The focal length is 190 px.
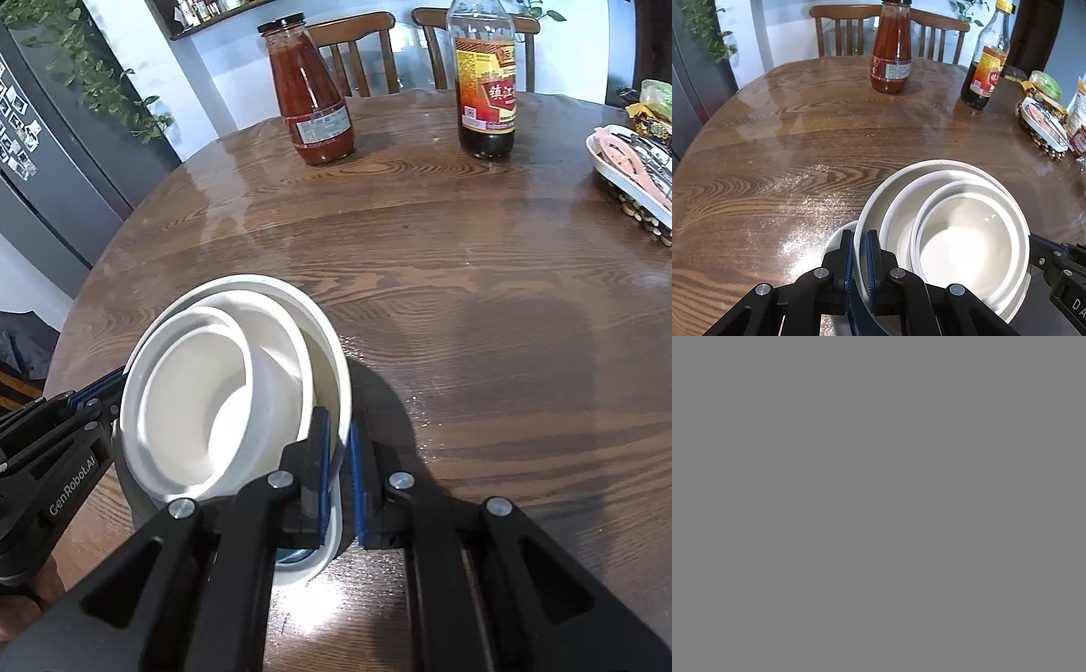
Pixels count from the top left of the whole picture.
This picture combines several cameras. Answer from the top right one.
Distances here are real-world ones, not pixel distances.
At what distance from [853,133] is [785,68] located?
0.334 meters

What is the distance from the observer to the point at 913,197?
132mm

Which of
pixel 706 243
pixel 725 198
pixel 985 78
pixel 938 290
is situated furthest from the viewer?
pixel 985 78

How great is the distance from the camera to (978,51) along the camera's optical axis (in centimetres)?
27.2

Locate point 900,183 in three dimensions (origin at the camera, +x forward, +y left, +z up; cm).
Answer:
(13.6, -1.5, -1.1)

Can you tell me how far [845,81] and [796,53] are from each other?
104.8cm

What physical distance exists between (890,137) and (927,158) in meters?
0.059

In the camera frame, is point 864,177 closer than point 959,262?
No

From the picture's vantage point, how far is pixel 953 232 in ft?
0.457

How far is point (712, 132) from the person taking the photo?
0.255 m

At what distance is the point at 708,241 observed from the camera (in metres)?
0.144

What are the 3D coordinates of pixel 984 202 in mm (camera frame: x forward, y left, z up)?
(135, -84, -25)

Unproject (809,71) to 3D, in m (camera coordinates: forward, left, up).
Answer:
(0.393, 0.156, 0.230)

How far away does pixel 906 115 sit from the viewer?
1.002ft

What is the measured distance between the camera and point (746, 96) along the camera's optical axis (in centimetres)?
32.8

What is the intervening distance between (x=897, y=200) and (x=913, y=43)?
1206 millimetres

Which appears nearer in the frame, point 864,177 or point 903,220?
point 903,220

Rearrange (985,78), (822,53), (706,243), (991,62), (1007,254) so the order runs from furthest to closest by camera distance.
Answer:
(822,53) → (985,78) → (991,62) → (706,243) → (1007,254)

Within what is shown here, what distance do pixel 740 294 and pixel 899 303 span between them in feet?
0.553

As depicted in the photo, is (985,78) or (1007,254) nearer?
(1007,254)

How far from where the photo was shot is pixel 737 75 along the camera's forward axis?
0.909 meters

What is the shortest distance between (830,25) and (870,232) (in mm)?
1211

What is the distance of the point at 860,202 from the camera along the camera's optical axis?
201 mm
